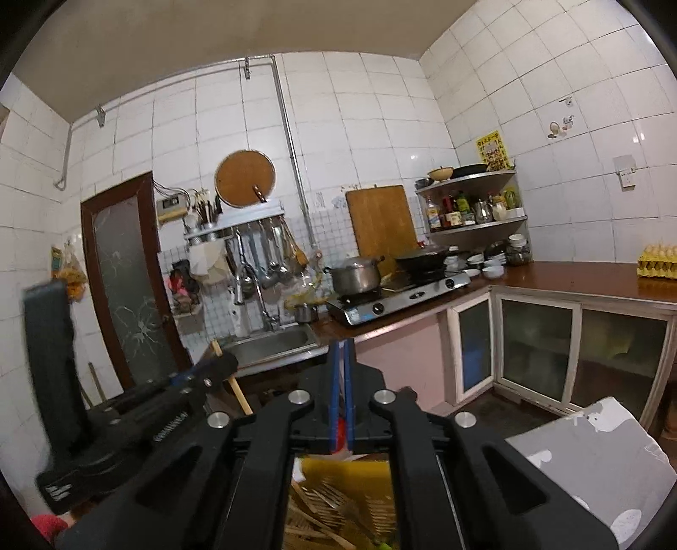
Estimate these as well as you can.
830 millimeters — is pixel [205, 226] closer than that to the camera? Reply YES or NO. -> NO
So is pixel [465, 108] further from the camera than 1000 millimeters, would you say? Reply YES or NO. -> YES
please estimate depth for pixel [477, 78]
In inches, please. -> About 51.0 inches
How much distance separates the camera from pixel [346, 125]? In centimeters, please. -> About 157.1 centimeters
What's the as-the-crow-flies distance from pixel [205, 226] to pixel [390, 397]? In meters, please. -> About 1.451 meters
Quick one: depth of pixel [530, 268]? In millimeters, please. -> About 1287 millimeters
